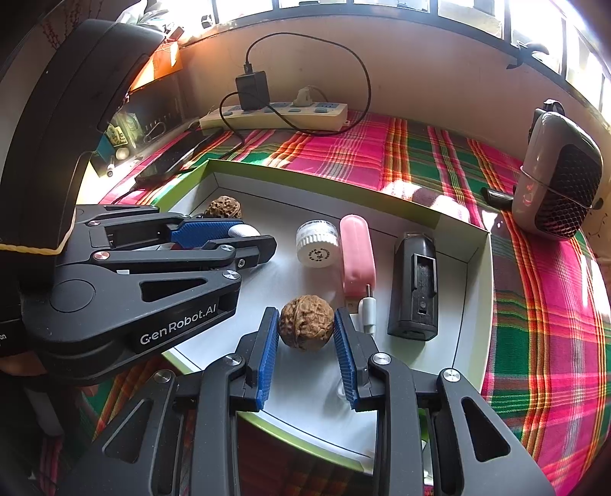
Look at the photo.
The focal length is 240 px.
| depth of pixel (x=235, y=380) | 7.1cm. |
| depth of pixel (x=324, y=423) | 9.6cm. |
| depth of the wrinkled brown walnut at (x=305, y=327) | 10.4cm. |
